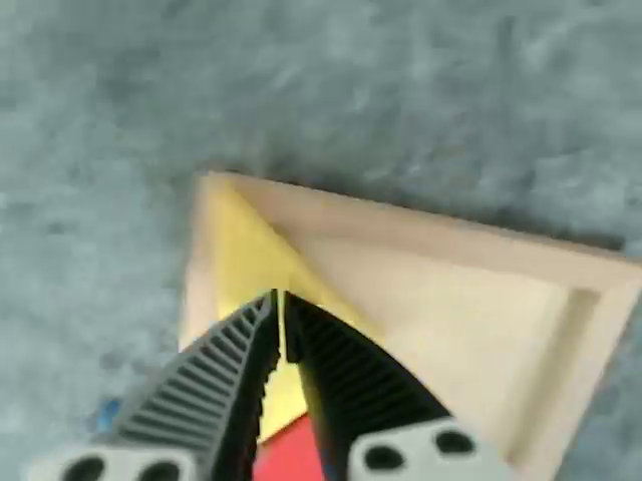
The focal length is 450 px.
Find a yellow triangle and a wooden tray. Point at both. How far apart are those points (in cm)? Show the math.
Yellow triangle: pixel (255, 241), depth ≈ 13.0 cm
Wooden tray: pixel (507, 320), depth ≈ 13.9 cm
Offset in the image plane ≈ 8.0 cm
Depth offset = 13.9 − 13.0 = 0.9 cm
Total distance = √(offset in the image plane² + depth offset²) = √(8.0² + 0.9²) = 8.1 cm
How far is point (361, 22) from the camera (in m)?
0.112
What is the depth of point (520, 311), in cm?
13.7
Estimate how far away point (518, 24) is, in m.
0.110
